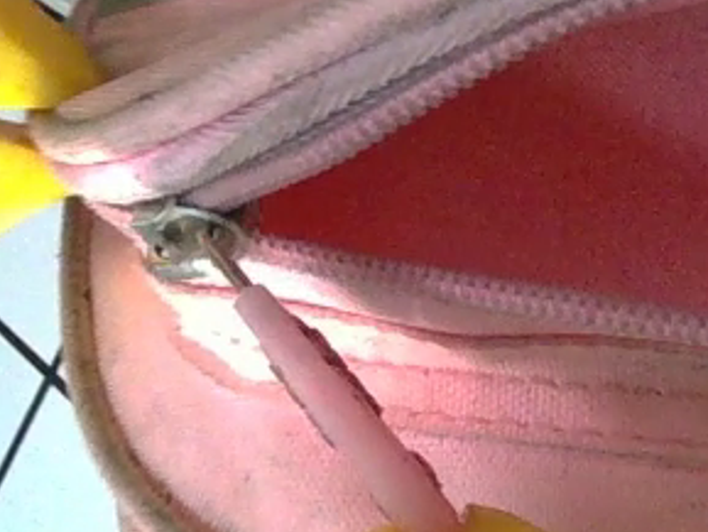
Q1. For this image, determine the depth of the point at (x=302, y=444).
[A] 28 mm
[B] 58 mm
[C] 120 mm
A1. C

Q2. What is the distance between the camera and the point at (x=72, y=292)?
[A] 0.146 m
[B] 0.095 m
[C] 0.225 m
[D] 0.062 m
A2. A

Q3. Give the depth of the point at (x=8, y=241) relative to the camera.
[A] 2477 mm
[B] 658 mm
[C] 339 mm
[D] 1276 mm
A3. C

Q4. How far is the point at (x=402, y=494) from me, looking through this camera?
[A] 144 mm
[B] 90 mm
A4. B

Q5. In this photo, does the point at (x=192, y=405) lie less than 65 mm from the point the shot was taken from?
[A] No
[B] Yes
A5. A

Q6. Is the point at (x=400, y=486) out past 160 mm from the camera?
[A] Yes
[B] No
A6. B

